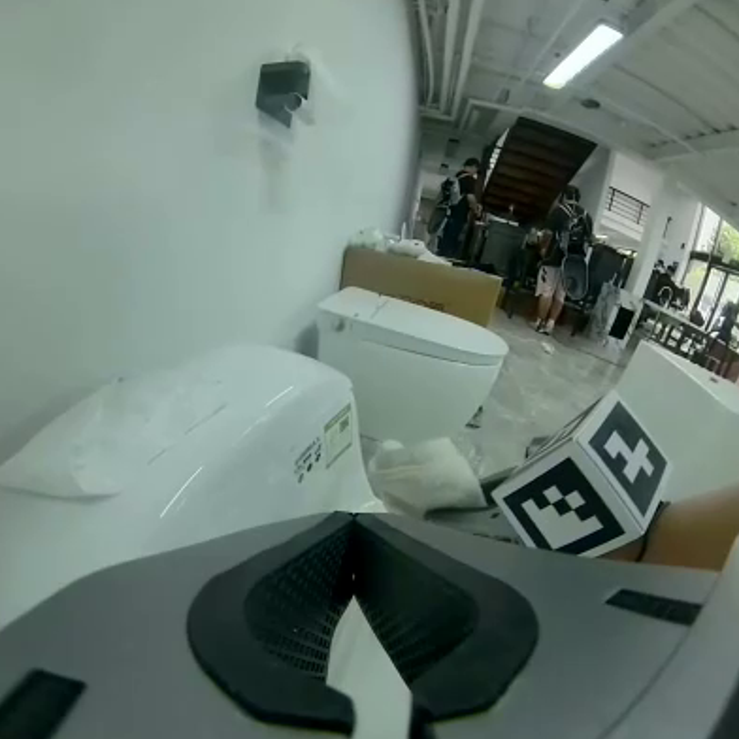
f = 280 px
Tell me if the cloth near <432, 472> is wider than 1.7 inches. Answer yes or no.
Yes.

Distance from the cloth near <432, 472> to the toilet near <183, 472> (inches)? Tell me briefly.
Best guess: 7.9 inches.

